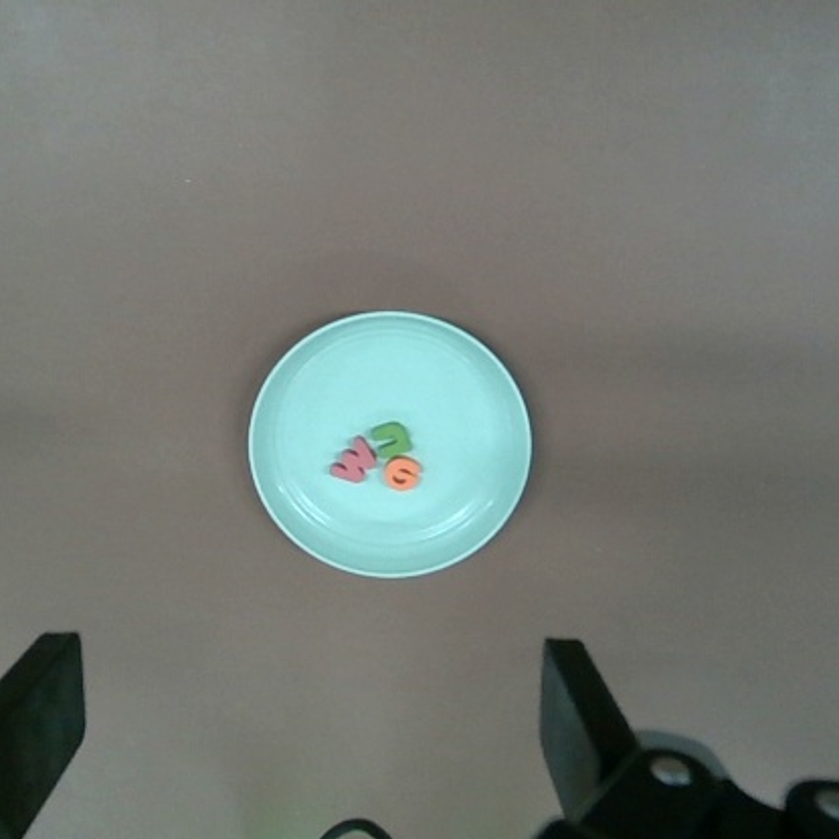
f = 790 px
How far do the arm's fingertips sit from the plate at (377, 368)? -> 39.7 cm.
